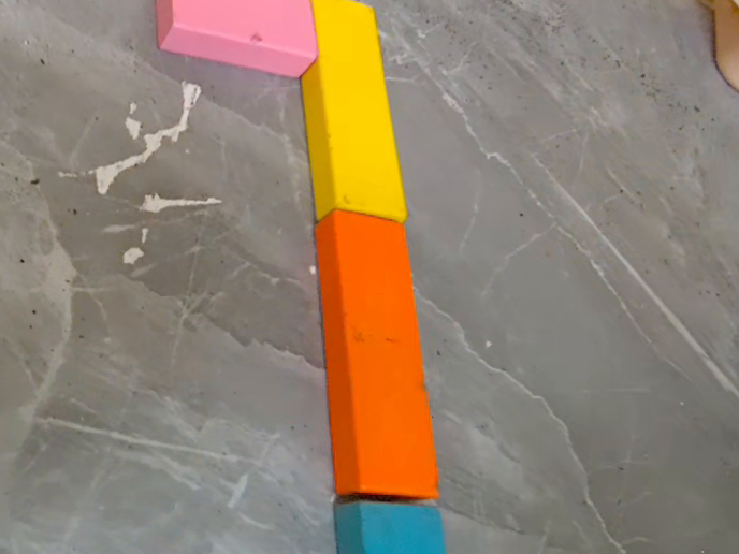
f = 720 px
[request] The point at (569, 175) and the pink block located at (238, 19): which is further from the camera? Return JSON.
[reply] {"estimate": "point at (569, 175)"}
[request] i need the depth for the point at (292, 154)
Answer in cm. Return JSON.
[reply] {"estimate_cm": 27.9}
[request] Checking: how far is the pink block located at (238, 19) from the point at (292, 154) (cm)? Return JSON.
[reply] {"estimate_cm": 5.1}
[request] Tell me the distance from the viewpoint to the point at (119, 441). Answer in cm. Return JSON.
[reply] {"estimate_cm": 19.9}
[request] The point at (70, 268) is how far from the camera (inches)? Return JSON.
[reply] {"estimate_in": 8.2}
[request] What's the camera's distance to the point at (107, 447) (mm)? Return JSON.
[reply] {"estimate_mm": 197}
